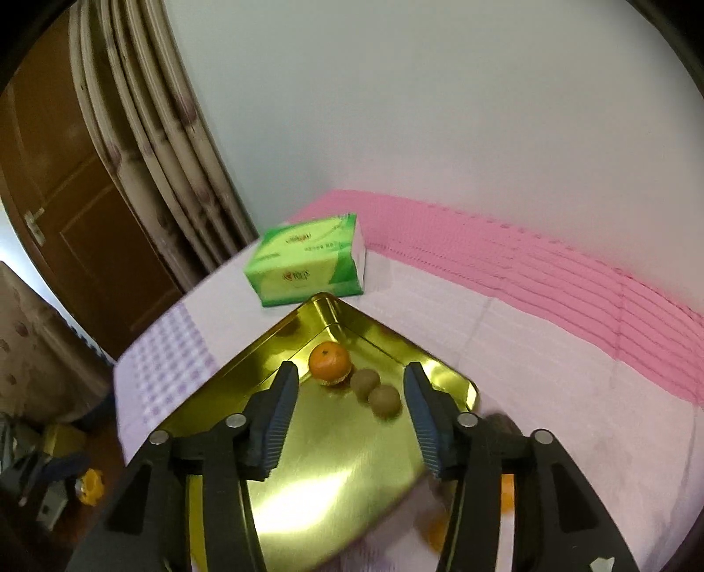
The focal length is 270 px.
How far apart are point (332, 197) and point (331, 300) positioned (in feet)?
1.205

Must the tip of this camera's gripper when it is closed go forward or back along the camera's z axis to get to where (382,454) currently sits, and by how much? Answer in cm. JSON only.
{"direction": "forward", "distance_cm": 5.2}

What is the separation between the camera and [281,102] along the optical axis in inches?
18.99

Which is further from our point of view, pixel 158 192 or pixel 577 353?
pixel 158 192

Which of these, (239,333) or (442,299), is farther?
(239,333)

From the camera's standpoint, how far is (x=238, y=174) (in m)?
0.908

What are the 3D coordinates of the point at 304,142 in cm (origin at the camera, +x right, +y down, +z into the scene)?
(-10.5, -35.6, 53.8)

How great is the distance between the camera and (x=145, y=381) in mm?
296

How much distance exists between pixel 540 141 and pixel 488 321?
0.230m

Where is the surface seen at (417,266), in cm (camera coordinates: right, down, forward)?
(8.2, -4.0, 32.3)

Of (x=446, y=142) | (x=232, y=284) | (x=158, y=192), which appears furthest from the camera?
(x=158, y=192)

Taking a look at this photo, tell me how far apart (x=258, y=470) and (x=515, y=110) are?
38.4 centimetres

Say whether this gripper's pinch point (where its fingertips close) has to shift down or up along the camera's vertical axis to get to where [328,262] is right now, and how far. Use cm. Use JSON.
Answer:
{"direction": "up", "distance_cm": 7.5}

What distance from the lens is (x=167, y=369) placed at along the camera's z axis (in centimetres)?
30.2

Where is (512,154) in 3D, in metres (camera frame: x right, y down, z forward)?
(0.206, -0.184, 0.263)

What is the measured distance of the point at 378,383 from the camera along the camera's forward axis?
8.31 inches

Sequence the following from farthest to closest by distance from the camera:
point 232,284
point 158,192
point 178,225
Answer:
1. point 178,225
2. point 158,192
3. point 232,284

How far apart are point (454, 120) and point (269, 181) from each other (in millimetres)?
643

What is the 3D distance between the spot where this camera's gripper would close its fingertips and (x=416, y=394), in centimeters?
4.6

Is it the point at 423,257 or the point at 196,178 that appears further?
the point at 196,178

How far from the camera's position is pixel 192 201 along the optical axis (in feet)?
3.000

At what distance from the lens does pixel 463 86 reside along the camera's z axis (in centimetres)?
24.1

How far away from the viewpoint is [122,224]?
2.584ft

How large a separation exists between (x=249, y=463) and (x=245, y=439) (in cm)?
1.0

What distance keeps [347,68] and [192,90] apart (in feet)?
2.751

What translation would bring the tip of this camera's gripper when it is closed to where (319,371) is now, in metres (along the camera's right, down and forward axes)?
(-0.027, 0.025, 0.095)

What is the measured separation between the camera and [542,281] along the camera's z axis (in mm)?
251
